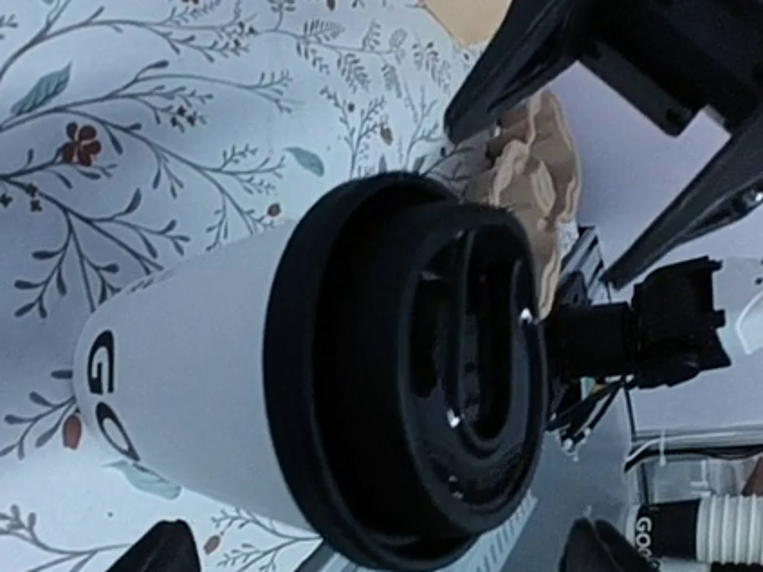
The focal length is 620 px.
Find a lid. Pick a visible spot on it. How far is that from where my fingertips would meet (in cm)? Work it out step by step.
Where the fingertips would meet: at (383, 555), depth ~ 9.4 cm
Lid: at (404, 352), depth ~ 10.0 cm
Ahead = object depth - fingertip depth = 10.0 - 9.4 = 0.6 cm
Right of the fingertips ~ 0.4 cm
Down from the fingertips ~ -3.4 cm
Straight-line distance = sqrt(ahead**2 + right**2 + down**2) = sqrt(0.6**2 + 0.4**2 + (-3.4)**2) = 3.5 cm
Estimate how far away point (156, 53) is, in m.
0.214
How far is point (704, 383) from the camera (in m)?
0.661
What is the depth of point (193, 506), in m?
0.197
